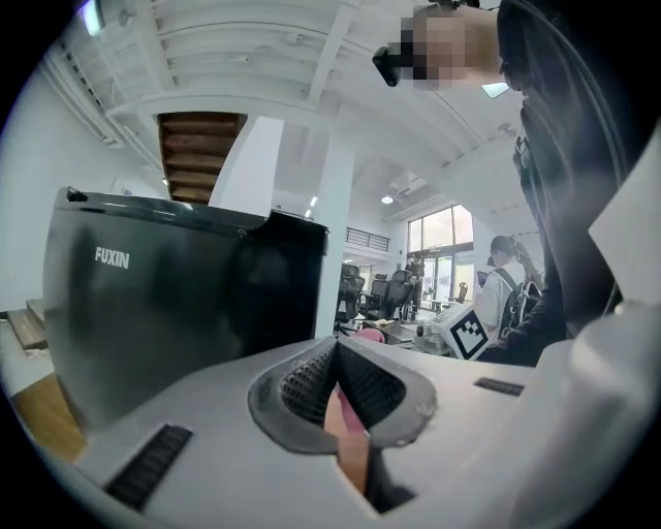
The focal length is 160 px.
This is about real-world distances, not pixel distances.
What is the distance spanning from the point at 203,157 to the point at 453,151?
10.874 ft

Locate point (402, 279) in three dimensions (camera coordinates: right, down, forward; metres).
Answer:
(0.942, 0.259, 2.038)

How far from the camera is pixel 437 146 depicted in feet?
4.845

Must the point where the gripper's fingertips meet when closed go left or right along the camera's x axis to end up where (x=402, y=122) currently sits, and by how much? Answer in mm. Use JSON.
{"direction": "right", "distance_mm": 749}

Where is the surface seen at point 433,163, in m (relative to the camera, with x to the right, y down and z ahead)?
(1.329, -1.298, 1.684)

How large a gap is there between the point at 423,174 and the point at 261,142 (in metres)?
2.103

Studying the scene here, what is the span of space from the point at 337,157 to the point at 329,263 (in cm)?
88.0

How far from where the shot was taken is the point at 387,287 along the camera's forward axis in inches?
83.45

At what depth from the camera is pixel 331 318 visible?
3.449 feet

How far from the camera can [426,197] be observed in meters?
5.328

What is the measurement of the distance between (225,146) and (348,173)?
5.530 feet

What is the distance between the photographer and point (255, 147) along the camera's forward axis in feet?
4.723

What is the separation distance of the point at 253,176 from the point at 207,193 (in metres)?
0.965

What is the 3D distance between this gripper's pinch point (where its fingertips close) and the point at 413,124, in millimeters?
2152

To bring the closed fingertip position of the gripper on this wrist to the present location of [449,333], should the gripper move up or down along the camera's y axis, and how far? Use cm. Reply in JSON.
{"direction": "down", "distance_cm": 3.8}

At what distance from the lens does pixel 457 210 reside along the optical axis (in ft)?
15.746

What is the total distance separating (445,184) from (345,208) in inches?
71.10

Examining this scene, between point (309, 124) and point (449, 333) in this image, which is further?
point (309, 124)

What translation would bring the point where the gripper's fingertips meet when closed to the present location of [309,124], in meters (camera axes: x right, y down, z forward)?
(-0.258, -1.453, 1.185)

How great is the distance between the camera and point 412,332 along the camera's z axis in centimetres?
108.5

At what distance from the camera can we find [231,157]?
1.081 meters

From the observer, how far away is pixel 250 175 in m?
1.596

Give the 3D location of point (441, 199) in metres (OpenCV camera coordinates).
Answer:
(4.101, -2.316, 5.047)
